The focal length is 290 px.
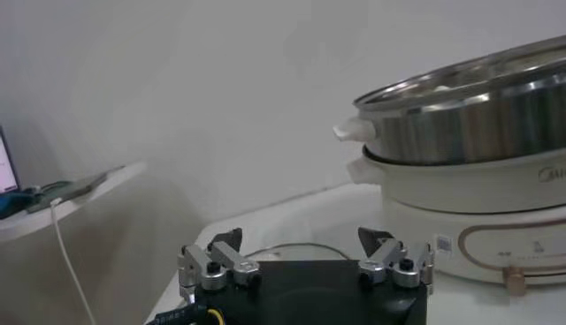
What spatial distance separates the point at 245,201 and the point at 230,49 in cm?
37.1

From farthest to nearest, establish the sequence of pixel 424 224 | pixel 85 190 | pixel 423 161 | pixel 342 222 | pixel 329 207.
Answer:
1. pixel 329 207
2. pixel 342 222
3. pixel 85 190
4. pixel 424 224
5. pixel 423 161

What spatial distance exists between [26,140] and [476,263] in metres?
0.963

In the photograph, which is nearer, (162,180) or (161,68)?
(161,68)

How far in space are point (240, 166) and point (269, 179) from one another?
3.10 inches

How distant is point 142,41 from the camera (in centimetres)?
66.2

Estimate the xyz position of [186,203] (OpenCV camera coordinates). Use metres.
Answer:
(-0.261, 0.100, 0.758)

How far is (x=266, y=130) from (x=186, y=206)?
293 mm

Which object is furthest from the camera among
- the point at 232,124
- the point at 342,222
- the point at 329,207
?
the point at 232,124

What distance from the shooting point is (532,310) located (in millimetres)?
271

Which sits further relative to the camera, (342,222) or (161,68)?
(161,68)

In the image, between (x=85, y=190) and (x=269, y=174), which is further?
(x=269, y=174)

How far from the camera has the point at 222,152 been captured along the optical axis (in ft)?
2.372

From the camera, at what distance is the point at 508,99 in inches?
9.56

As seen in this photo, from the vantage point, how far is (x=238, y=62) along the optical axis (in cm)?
66.9

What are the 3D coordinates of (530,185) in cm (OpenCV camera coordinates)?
(21.9, 1.9, 25.8)

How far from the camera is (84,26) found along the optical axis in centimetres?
65.7

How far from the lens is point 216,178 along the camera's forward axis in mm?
741

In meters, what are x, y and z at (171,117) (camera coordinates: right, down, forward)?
(-0.278, -0.115, 0.703)

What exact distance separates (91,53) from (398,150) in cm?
71.6

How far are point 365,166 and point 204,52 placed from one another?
0.480 m

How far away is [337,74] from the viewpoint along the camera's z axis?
2.202 feet

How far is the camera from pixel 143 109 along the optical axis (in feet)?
2.291
